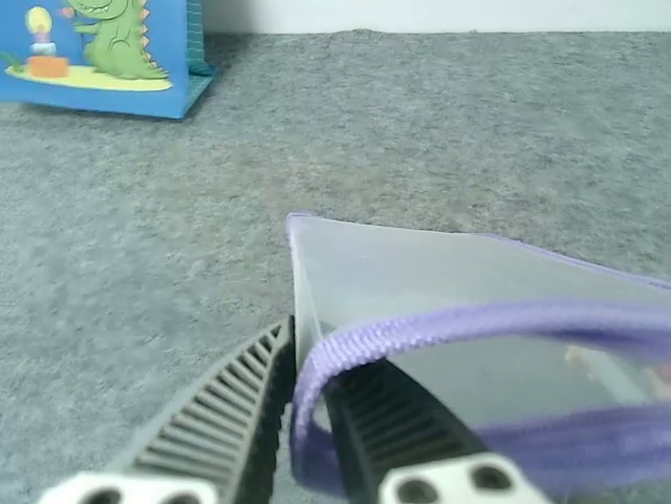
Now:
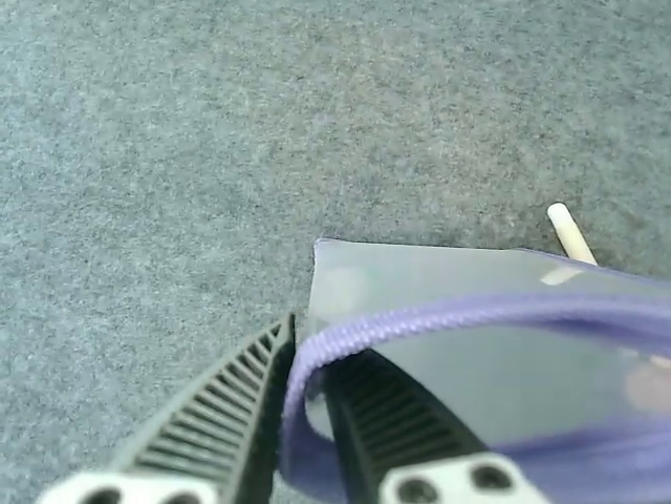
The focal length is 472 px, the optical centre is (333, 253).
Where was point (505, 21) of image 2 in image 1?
[417, 124]
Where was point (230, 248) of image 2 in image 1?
[167, 370]
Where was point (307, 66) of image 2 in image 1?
[240, 187]
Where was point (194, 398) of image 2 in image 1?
on the gripper
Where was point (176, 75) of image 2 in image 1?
[112, 215]
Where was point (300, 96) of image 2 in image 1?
[235, 212]
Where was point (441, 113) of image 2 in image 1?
[374, 204]
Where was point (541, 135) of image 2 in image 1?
[474, 206]
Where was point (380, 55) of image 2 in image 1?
[307, 167]
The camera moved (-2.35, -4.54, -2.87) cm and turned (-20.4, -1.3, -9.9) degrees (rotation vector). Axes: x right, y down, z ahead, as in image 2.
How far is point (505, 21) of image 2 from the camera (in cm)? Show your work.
Match in image 1: (417, 124)
Lens distortion: small
With the camera's turn undone = (417, 124) rotated by (20.4, 1.3, 9.9) degrees = (486, -64)
Shift in y = -64 - 21 = -85 px
Pixels from centre = -64 - 253 = -317 px
Depth = (focal length * move down - pixels from centre * move ahead) / shift = (472 * (-4.54) - (-317) * (-2.87)) / (-85) = (-2142.88 - 909.79) / (-85) = -3052.67 / (-85) = 35.9 cm
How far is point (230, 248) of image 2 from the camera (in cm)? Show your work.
Match in image 1: (167, 370)
Lens distortion: small
With the camera's turn undone = (167, 370) rotated by (20.4, 1.3, 9.9) degrees = (178, 171)
Shift in y = 171 - 248 = -77 px
Pixels from centre = 171 - 253 = -82 px
Depth = (focal length * move down - pixels from centre * move ahead) / shift = (472 * (-4.54) - (-82) * (-2.87)) / (-77) = (-2142.88 - 235.34) / (-77) = -2378.22 / (-77) = 30.9 cm
